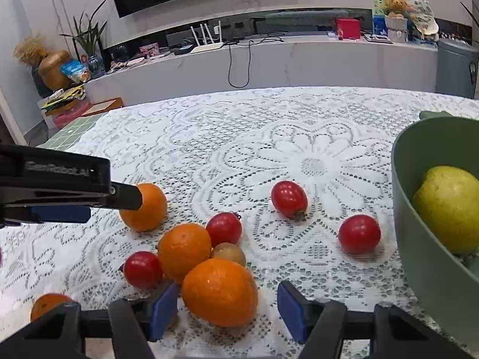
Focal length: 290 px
- Suppose the image is cut in two down the middle and only the left piece is saved. Is the part of the green bowl seen at (456, 289) in the saved piece?
- no
- Would cropping away the right half of this picture keep the part of the green bowl seen at (456, 289) in view?
- no
